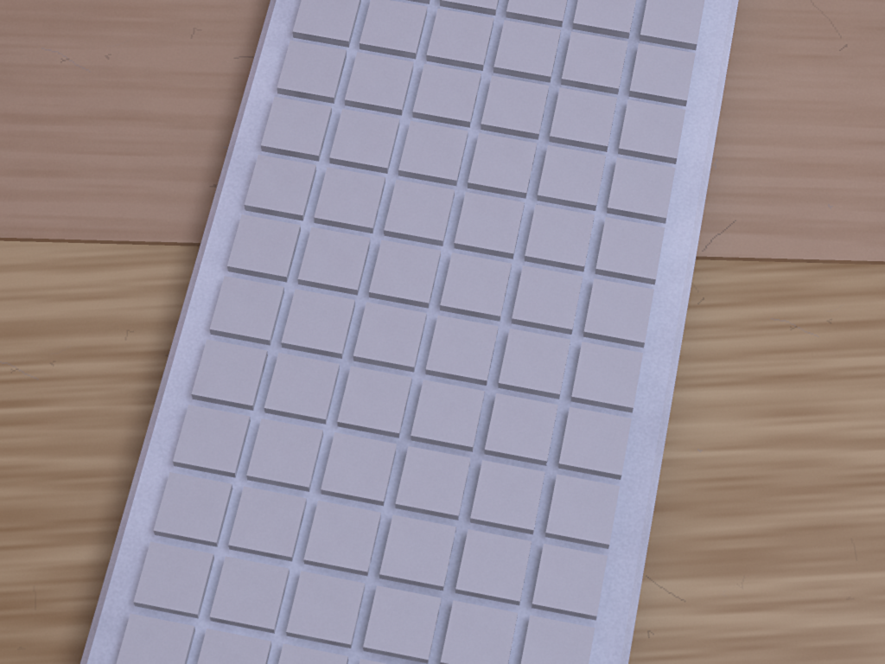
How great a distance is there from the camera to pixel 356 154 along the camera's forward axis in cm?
58.6

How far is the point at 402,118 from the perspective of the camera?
1.954 feet

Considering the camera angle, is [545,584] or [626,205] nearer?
[545,584]

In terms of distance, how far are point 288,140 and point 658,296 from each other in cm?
10.9

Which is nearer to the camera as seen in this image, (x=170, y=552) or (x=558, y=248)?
(x=170, y=552)

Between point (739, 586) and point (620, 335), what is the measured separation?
7.1cm

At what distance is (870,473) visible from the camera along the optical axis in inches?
22.31

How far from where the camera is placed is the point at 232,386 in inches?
21.82

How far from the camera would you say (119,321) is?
58.3cm

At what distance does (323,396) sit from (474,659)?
7.9 cm

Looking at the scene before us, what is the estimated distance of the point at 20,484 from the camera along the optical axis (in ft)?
1.84

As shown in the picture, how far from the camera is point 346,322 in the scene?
1.847ft

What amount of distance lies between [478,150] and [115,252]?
10.3 centimetres

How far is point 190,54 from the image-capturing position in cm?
62.1

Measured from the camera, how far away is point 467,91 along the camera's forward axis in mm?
596

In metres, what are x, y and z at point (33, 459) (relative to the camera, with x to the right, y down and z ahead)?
(-0.106, 0.033, 0.565)

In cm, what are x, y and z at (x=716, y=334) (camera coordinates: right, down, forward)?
(7.4, 0.1, 58.5)

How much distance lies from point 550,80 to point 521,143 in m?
0.02

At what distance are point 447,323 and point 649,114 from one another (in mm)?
85

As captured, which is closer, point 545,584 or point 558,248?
point 545,584

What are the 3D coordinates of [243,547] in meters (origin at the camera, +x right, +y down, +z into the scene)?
(-0.049, 0.053, 0.534)
